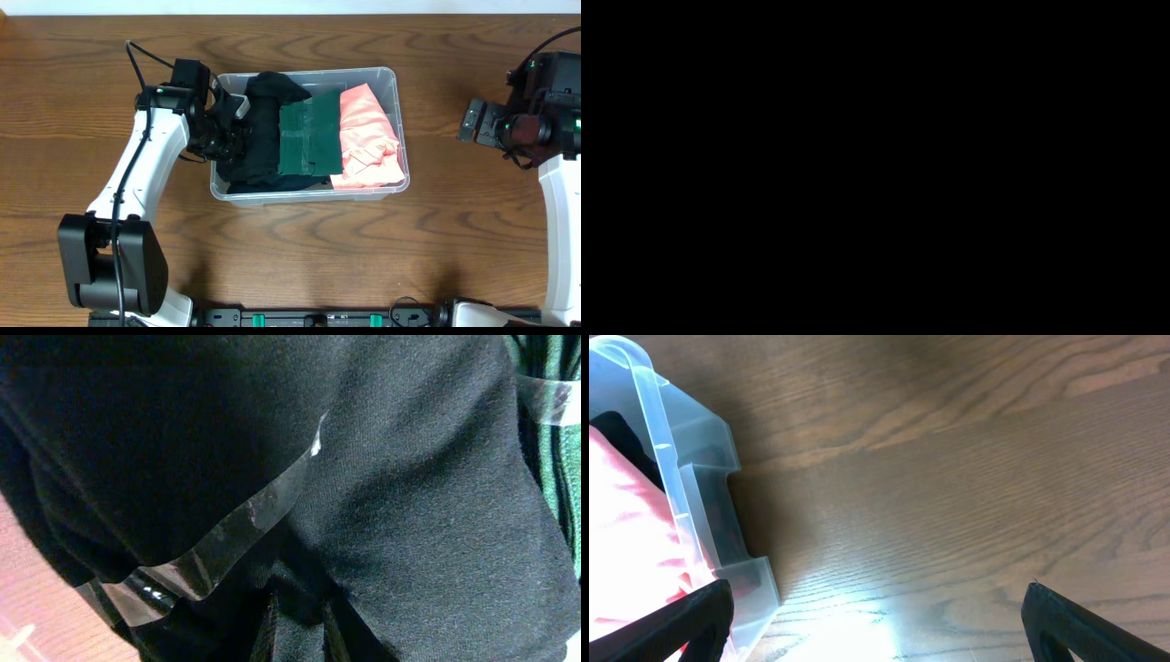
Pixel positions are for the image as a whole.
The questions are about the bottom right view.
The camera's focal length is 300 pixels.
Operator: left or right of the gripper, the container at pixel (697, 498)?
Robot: left
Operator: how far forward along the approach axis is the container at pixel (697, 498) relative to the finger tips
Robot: ~123 mm
